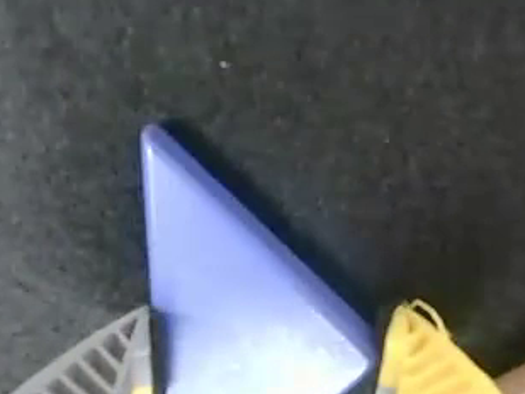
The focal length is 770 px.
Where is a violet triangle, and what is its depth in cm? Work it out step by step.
Position in the image: (231, 309)
Edges: (163, 326), (355, 312)
Apparent size = √((355 − 163)² + (326 − 312)²) = 193 px
Physical size ≈ 2.7 cm
Distance = focal length × physical size / apparent size = 770 × 2.7 / 193 = 10.8 cm
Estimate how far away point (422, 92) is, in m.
0.095
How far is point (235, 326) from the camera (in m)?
0.110
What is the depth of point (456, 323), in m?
0.108
